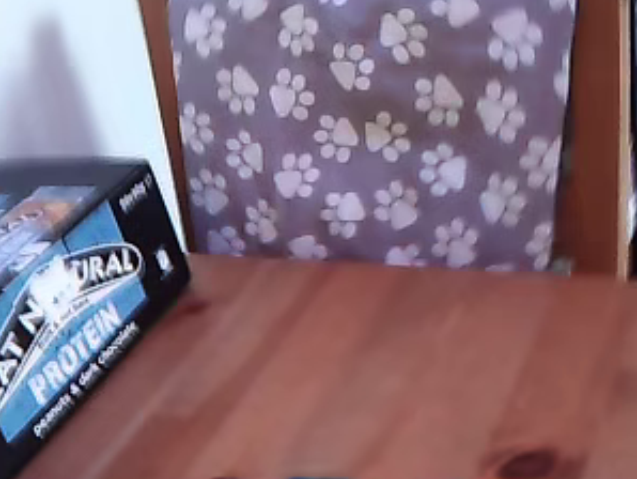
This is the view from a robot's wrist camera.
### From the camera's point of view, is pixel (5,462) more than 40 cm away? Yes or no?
Yes.

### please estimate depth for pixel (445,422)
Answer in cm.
47.0 cm.

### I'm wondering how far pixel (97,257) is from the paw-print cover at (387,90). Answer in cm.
21.1 cm.

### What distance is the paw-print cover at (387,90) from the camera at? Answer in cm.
62.1 cm.

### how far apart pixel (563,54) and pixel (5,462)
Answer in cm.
38.4 cm.

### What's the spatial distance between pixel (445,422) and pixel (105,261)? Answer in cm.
22.1 cm.

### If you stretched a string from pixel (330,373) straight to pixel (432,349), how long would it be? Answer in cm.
5.7 cm.

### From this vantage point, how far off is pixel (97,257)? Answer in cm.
55.4 cm.

